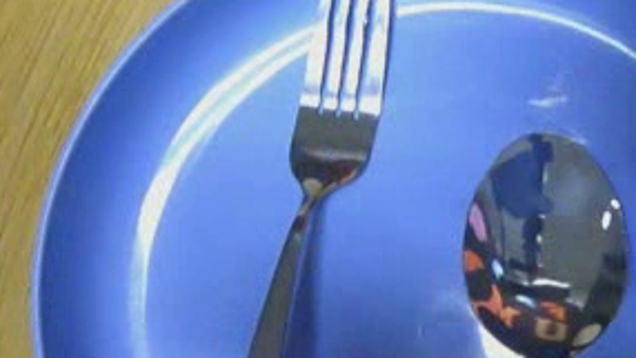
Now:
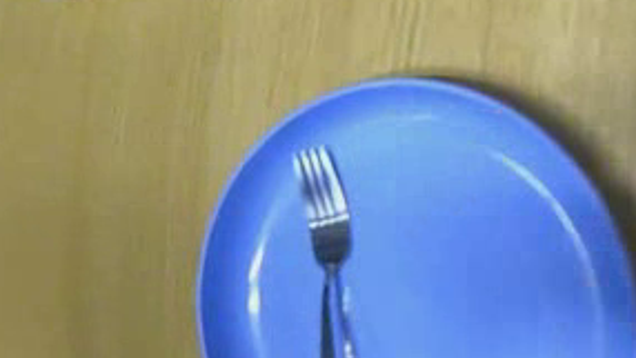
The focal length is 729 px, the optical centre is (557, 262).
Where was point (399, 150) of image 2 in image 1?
[520, 37]
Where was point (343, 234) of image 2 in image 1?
[357, 137]
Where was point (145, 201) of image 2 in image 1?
[35, 0]
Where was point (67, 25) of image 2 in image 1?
out of view
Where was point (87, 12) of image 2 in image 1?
out of view
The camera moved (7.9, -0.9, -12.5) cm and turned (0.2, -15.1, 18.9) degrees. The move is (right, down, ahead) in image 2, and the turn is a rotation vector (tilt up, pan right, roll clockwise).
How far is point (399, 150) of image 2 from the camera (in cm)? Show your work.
Match in image 1: (520, 37)
Lens distortion: too large to triangulate
Depth by eye ≈ 28.9 cm
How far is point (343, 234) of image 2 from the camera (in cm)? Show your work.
Match in image 1: (357, 137)
Lens distortion: too large to triangulate
Depth by eye ≈ 30.2 cm
